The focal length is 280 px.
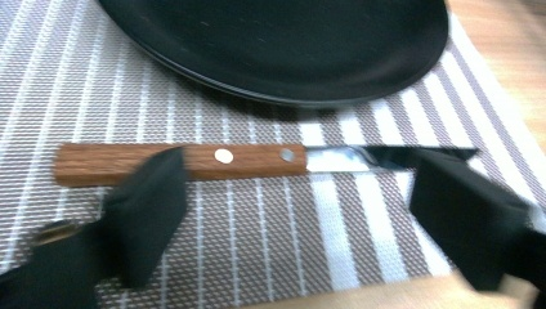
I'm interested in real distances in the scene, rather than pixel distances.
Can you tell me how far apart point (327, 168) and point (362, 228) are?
31mm

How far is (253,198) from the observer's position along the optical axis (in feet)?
0.397

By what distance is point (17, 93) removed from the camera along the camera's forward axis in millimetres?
124

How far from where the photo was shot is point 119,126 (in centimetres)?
12.6

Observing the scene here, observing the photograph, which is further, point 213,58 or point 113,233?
point 213,58

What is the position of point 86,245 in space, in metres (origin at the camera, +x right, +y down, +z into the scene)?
(-0.038, 0.018, 0.056)

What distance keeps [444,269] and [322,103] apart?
9.0 centimetres

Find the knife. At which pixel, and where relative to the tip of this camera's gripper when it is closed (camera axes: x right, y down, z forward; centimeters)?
(195, 160), offset (-4.1, -0.5, -0.1)

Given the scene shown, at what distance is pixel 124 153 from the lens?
0.351 feet

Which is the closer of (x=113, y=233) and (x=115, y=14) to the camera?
(x=113, y=233)

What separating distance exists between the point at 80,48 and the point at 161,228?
12.3 cm

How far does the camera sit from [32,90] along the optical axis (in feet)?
0.414

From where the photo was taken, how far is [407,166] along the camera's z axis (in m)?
0.142

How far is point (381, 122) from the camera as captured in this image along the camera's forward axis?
0.155m

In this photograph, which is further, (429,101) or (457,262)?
(429,101)

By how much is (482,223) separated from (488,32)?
9.21 inches

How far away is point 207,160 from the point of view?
11.4 centimetres

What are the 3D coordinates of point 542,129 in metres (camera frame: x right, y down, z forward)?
(0.174, -0.016, 0.179)
